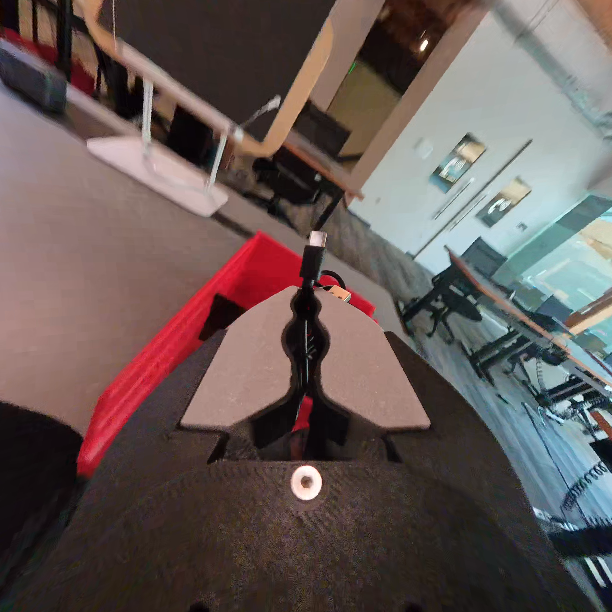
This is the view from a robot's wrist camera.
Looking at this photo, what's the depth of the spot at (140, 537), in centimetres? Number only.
4.3
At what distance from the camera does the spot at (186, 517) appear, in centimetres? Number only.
4.5
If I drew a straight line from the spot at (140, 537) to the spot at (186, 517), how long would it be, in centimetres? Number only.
0.7
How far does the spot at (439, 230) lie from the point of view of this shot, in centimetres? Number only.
468.9
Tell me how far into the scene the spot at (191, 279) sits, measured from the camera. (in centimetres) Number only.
36.8
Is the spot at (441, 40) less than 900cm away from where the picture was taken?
Yep
